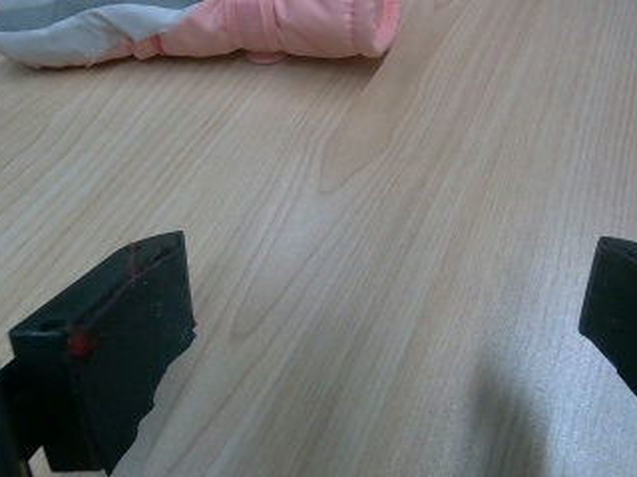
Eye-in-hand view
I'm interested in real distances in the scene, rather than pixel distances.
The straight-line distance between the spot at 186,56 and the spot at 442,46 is 5 inches.
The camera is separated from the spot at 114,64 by 8 inches.
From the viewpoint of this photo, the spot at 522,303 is 5 inches away.
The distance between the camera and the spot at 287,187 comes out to 6 inches.
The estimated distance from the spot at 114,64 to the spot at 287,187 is 5 inches.
